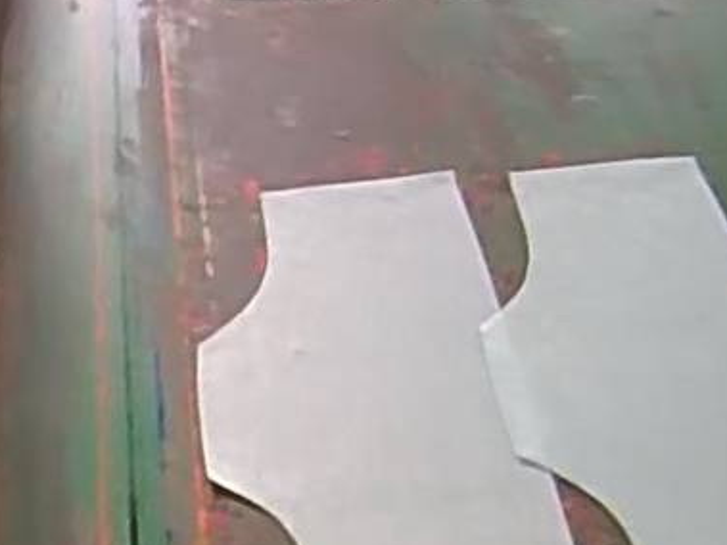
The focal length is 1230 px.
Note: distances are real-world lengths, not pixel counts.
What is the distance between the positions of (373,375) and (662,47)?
1.174 feet

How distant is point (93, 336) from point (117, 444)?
70mm

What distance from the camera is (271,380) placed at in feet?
2.13

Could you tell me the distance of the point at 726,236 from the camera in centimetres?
72.2

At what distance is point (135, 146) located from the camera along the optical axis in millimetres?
778

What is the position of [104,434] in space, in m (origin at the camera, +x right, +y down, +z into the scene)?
(-0.130, 0.082, 0.628)

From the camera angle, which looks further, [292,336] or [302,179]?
[302,179]

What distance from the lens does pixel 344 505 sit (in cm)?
59.1

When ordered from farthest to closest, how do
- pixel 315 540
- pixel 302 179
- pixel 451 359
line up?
pixel 302 179, pixel 451 359, pixel 315 540

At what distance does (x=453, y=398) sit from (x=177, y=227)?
204 millimetres

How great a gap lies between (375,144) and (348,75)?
0.07 meters

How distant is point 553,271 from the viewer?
2.309 ft

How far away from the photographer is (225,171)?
2.521 feet

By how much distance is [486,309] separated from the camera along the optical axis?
68.2 cm

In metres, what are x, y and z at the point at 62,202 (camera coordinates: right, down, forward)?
(-0.177, -0.041, 0.741)

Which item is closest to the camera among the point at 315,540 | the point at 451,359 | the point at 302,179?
the point at 315,540

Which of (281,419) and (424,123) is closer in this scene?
(281,419)

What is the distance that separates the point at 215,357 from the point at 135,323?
48 millimetres

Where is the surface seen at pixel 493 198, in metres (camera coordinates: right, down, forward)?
(0.079, -0.045, 0.746)

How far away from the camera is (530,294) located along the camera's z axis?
690 mm

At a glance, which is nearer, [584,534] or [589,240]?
[584,534]

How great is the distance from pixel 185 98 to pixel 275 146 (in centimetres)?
7.3

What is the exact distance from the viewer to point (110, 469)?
2.015 feet
